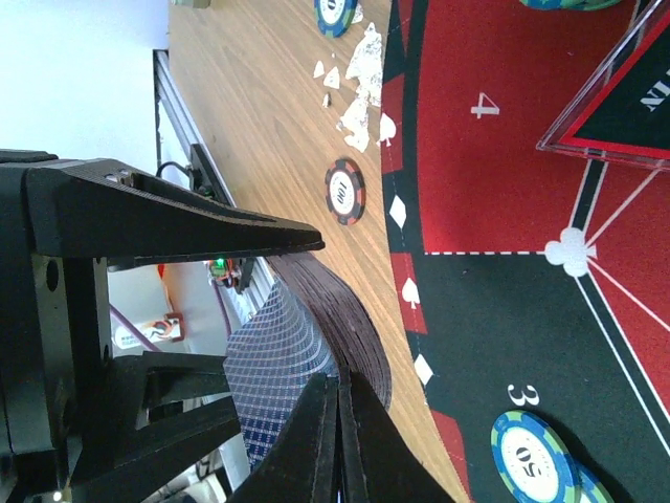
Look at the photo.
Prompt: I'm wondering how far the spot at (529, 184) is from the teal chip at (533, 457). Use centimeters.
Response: 10.5

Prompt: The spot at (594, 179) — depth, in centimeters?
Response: 12.7

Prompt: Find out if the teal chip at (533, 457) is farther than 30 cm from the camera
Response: No

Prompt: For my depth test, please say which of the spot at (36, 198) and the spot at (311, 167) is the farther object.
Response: spot at (311, 167)

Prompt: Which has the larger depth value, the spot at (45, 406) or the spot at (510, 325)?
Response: spot at (510, 325)

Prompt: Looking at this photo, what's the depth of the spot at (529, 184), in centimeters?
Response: 14.6

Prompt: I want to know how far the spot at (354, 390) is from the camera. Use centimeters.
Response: 8.0

